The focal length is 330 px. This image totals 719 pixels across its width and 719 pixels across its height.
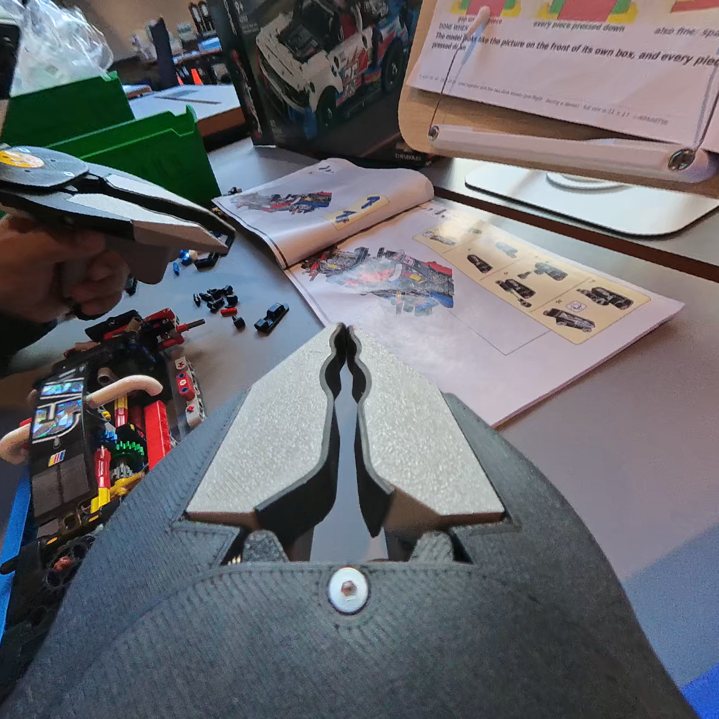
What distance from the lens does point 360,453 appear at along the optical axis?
3.17 inches

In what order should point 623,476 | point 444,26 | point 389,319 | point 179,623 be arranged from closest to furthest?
point 179,623
point 623,476
point 389,319
point 444,26

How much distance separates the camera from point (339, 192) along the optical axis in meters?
0.41

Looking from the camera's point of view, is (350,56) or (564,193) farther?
(350,56)

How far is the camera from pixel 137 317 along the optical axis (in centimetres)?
25.7

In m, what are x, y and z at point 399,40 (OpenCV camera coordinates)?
(0.043, -0.370, 0.390)

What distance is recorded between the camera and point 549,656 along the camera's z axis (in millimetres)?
44

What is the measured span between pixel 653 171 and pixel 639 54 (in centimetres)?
7.7

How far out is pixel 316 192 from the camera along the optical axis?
1.431ft

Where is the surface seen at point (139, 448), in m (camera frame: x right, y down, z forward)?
(-0.129, 0.052, 0.188)

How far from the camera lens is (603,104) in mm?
238

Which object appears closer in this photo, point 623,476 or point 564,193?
point 623,476

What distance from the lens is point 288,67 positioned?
529 millimetres

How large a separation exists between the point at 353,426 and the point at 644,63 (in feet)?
0.98

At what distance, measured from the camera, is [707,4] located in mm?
203

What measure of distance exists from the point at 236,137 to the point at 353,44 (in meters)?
0.46

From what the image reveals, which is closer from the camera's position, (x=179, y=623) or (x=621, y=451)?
(x=179, y=623)

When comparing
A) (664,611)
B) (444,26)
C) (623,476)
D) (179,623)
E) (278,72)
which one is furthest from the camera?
(278,72)

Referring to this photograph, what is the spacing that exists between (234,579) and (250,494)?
1.8cm

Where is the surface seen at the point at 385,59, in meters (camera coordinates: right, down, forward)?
(0.029, -0.372, 0.417)

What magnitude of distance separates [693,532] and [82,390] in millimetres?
285

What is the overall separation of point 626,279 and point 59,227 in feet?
1.30

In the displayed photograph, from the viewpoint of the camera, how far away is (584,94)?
24.5cm
